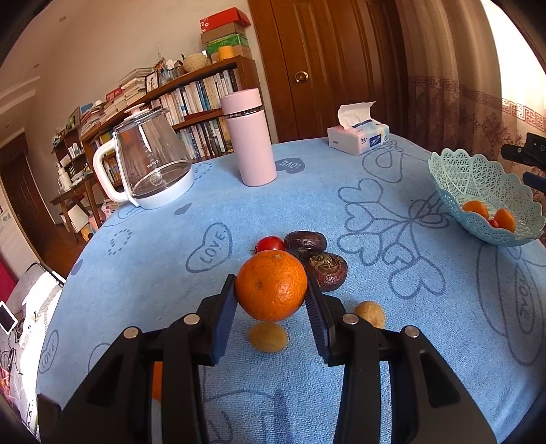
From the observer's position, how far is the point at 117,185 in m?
1.495

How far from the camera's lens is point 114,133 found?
0.955 ft

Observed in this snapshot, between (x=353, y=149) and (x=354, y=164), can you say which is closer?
(x=354, y=164)

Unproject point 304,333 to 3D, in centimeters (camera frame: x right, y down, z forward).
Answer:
(2.7, 8.6, 15.1)

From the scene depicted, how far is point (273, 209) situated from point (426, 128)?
91.6 centimetres

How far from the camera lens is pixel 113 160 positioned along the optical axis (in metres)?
1.352

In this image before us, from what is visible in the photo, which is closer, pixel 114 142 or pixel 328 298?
pixel 328 298

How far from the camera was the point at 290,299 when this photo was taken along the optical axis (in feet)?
0.329

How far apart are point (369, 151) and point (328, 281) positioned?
34.9 cm

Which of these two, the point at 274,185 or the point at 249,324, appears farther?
the point at 274,185

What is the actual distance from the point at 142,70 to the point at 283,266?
4.866 ft

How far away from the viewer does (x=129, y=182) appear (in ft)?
1.138

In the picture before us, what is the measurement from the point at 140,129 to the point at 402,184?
0.472 m

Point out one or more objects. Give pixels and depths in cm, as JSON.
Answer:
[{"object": "orange", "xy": [271, 285], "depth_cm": 10.0}, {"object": "cherry tomato", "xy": [270, 243], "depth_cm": 20.9}, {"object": "round table", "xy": [427, 307], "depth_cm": 13.6}]

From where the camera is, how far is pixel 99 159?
0.298m

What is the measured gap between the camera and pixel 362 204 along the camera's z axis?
0.265 meters

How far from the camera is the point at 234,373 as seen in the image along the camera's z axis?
0.131m

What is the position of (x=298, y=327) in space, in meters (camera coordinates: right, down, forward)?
(0.022, 0.083, 0.157)
